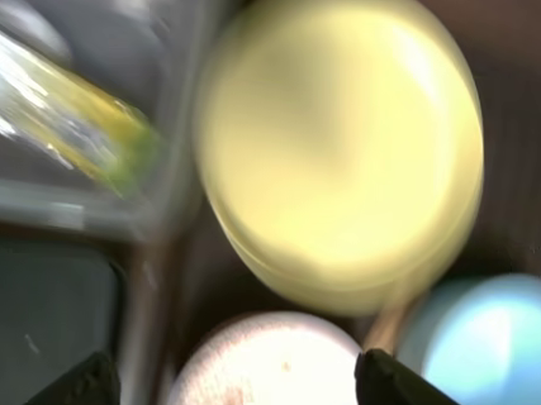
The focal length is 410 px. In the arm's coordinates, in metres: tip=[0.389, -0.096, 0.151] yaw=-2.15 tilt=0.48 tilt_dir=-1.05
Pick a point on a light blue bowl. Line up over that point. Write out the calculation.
Light blue bowl: at (493, 339)
Going straight down, the gripper lands at: (171, 273)
Gap right in the image: about 0.229 m
Gap up in the image: about -0.053 m
Image right, in the arm's axes = (cos(yaw), sin(yaw)) = (cos(-2.15), sin(-2.15)) = (-0.547, -0.837)
Image up, in the arm's axes = (-sin(yaw), cos(yaw)) = (0.837, -0.547)
Move = gap right * image right + gap up * image up = 0.229 * (-0.547, -0.837) + (-0.053) * (0.837, -0.547) = (-0.170, -0.163) m
Target = tip + move = (0.389, -0.096) + (-0.170, -0.163) = (0.219, -0.259) m
Distance to move = sqrt((-0.170)^2 + (-0.163)^2) = 0.236 m
Lined up before the move (within 0.02 m)? 0.236 >= 0.02, so no
